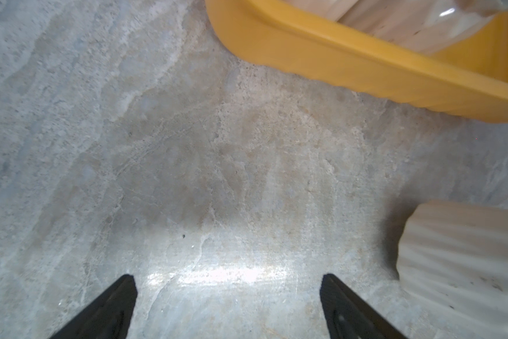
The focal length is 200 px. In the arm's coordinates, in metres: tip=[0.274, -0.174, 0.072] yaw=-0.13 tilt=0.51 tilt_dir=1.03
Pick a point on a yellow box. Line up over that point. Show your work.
Yellow box: pixel (459, 82)
Spot straight below the gripper: (212, 239)
Offset right in the picture ≈ 0.125 m
Offset up in the picture ≈ 0.095 m
Picture right, in the arm's axes = (cos(yaw), sin(yaw)) = (cos(-0.13), sin(-0.13)) = (0.992, -0.130)
Picture up, in the arm's axes = (-sin(yaw), cos(yaw)) = (0.130, 0.992)
Move = offset right × picture right + offset up × picture up = 0.125 × (0.992, -0.130) + 0.095 × (0.130, 0.992) = (0.136, 0.078) m
Goal = tip + move = (0.274, -0.174) + (0.136, 0.078) = (0.410, -0.096) m
Length of the move = √(0.136² + 0.078²) = 0.157 m
Lined up to begin with (within 0.02 m)? 0.157 ≥ 0.02, so no
